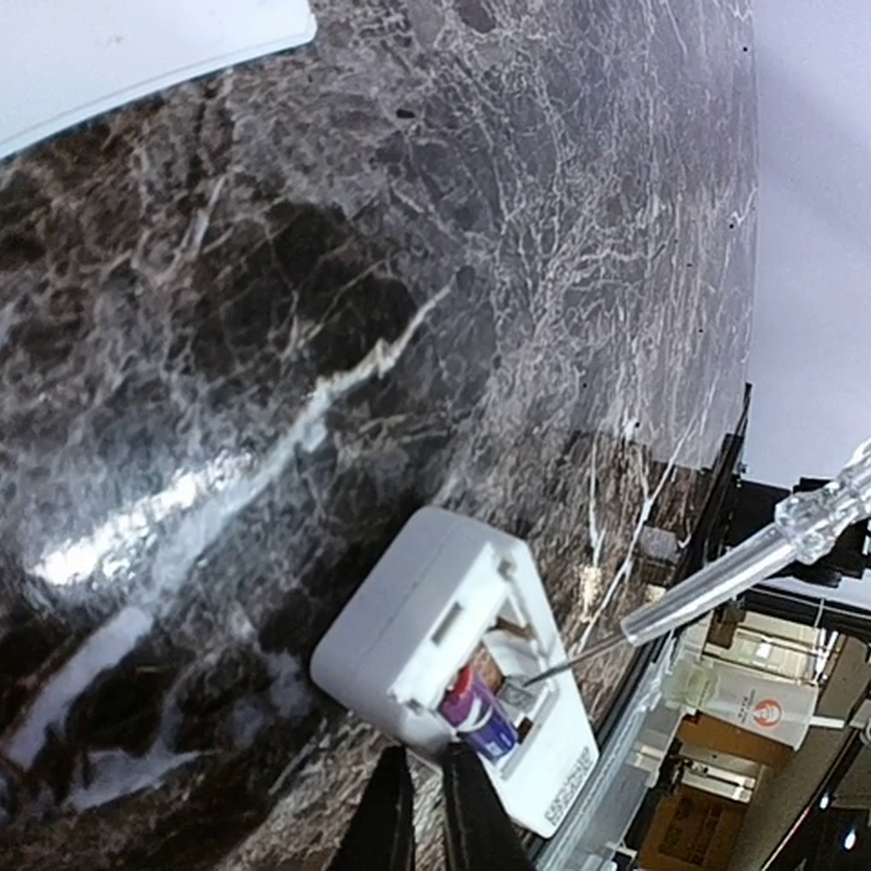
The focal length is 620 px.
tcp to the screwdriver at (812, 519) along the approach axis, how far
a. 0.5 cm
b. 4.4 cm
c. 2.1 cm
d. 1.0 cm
c.

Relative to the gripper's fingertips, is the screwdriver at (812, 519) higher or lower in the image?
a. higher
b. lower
a.

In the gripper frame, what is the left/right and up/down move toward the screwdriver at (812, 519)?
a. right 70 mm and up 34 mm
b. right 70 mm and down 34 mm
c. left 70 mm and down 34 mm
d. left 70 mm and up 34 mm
a.

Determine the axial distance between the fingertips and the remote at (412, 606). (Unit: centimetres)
0.8 cm

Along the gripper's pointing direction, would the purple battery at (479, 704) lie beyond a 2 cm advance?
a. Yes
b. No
b.

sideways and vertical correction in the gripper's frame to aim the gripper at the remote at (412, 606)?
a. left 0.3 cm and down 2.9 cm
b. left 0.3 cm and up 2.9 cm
b.

